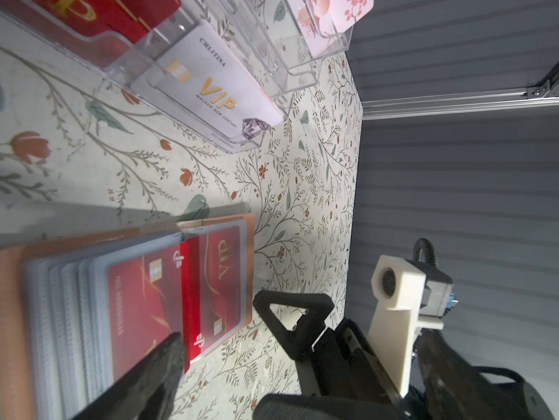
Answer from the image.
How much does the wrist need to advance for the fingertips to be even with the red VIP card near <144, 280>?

The red VIP card near <144, 280> is 3.6 cm ahead.

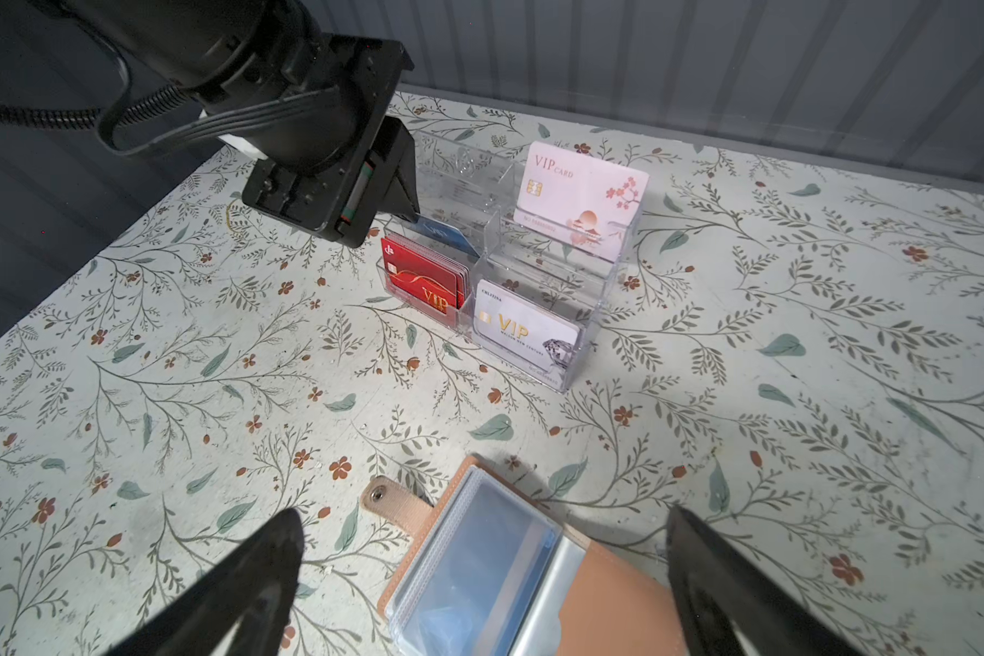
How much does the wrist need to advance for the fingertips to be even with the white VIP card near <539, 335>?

The white VIP card near <539, 335> is 17.4 cm ahead.

